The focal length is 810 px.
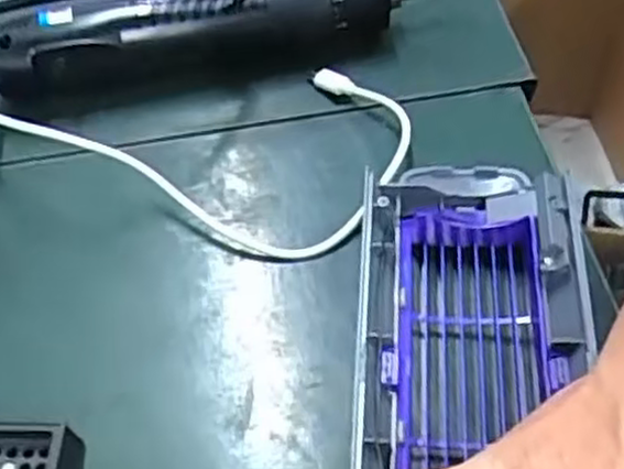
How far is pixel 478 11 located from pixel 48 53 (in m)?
0.22

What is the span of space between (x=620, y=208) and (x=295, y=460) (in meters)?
0.70

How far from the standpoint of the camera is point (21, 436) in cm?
29.4

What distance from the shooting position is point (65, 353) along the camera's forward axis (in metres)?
0.33

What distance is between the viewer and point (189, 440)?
0.31 meters

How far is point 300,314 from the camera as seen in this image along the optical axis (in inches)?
13.12

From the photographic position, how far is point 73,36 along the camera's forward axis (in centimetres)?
38.0

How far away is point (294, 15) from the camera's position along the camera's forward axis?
0.40m

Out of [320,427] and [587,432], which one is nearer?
[587,432]

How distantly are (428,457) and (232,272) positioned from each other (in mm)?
111

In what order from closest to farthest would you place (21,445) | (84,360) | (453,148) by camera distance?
(21,445)
(84,360)
(453,148)

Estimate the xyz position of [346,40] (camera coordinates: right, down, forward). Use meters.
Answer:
(0.018, -0.101, 0.415)

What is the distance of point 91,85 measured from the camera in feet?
1.30

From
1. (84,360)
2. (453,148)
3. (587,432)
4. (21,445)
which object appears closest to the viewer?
(587,432)

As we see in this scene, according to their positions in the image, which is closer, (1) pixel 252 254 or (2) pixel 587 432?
(2) pixel 587 432

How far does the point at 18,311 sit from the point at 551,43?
107.4 centimetres

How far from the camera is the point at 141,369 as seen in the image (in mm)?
325

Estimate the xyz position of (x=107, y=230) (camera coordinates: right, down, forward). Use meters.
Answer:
(-0.093, -0.002, 0.368)

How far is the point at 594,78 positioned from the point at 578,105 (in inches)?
2.07

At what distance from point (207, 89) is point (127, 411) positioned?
0.17 m

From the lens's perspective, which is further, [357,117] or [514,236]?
[357,117]

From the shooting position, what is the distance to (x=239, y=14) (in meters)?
0.40

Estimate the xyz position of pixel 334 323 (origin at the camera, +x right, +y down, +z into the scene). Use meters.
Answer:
(0.009, 0.036, 0.330)
